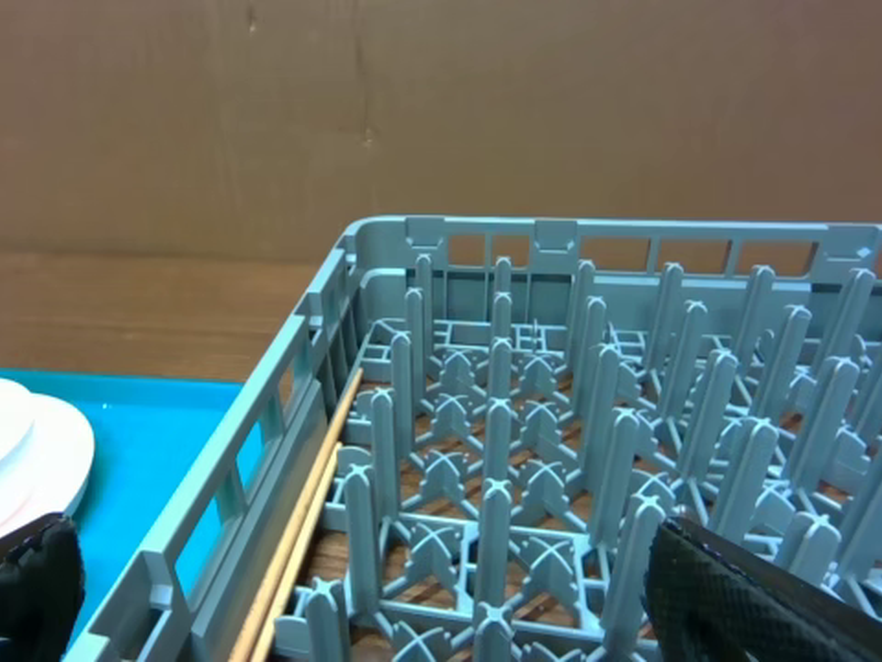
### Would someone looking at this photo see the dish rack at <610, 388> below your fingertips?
No.

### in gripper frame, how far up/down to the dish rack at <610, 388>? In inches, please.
Down by 3.2 in.

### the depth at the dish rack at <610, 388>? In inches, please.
11.8 in.

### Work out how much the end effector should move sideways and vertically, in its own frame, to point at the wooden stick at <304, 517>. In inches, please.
Left by 1.2 in, then down by 5.6 in.

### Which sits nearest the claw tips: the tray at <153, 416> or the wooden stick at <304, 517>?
The wooden stick.

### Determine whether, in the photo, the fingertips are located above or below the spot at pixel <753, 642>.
Above.

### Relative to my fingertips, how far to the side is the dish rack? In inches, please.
Right by 4.9 in.

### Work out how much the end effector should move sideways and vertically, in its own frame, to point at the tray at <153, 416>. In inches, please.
Left by 5.9 in, then down by 6.3 in.

